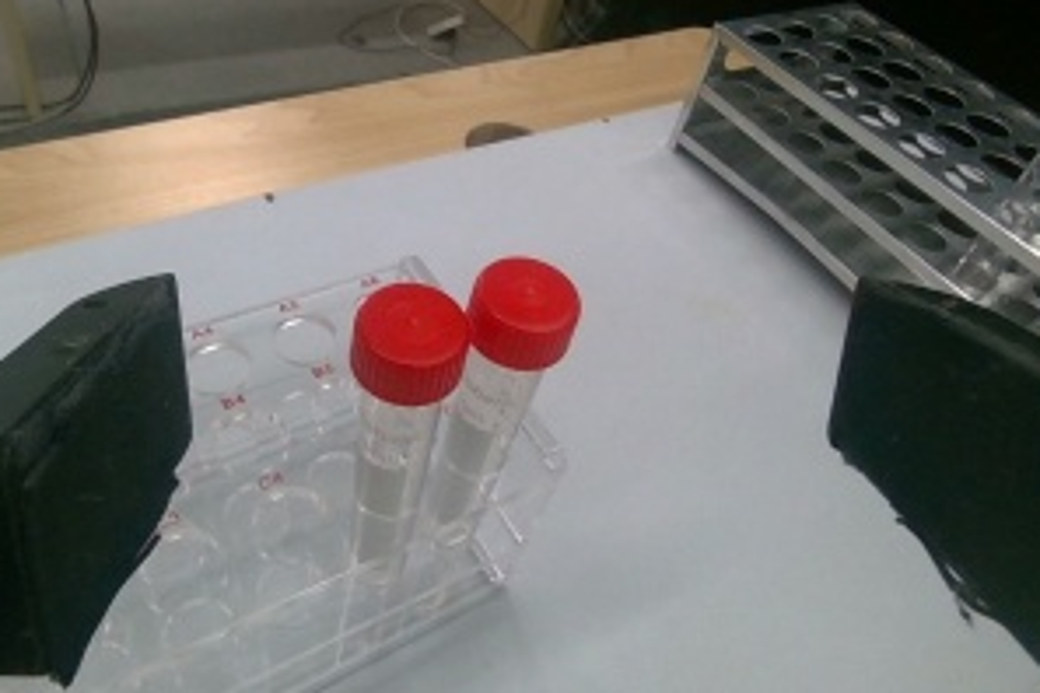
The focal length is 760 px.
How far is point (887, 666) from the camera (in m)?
0.235
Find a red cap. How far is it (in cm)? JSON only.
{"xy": [411, 334], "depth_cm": 13.3}
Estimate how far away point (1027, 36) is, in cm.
87.7
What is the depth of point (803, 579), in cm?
25.2
